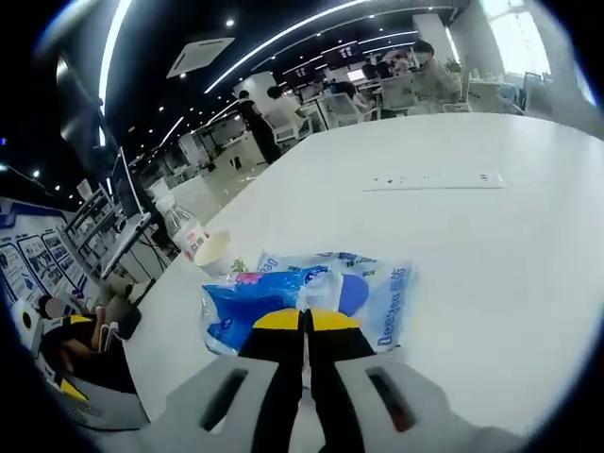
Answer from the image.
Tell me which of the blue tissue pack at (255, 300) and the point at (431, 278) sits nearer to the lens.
The blue tissue pack at (255, 300).
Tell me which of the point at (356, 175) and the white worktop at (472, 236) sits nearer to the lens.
The white worktop at (472, 236).
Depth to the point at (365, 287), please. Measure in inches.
8 inches.
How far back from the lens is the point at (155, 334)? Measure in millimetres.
266 millimetres.
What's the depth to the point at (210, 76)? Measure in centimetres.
356 centimetres.
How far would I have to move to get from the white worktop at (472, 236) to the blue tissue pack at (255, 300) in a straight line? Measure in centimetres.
26 centimetres.
